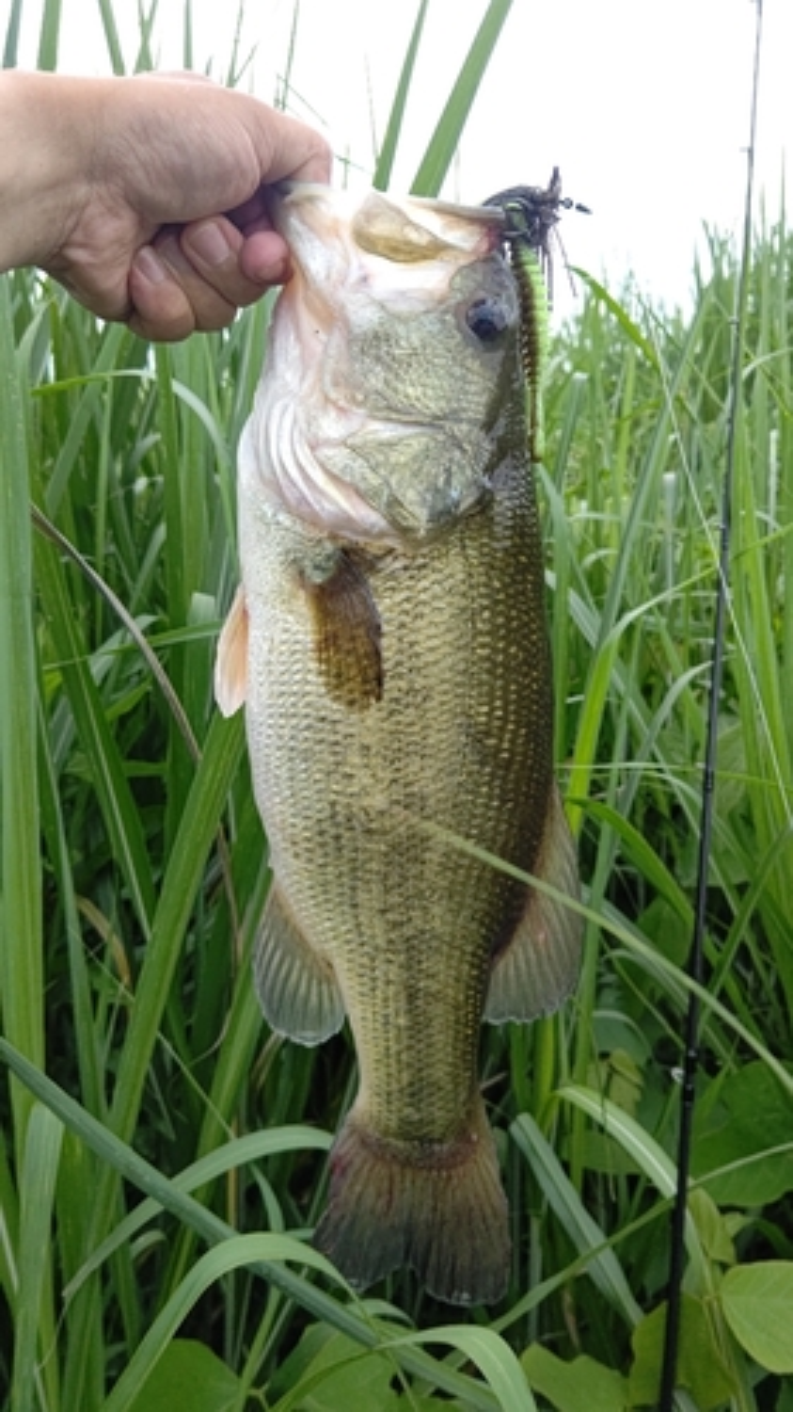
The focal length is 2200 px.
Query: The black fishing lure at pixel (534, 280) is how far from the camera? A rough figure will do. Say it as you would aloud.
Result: Eighty-two centimetres
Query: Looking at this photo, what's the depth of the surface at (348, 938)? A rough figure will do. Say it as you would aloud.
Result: Eighty-two centimetres
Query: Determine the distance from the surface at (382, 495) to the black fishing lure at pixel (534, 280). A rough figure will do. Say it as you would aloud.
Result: Ten centimetres
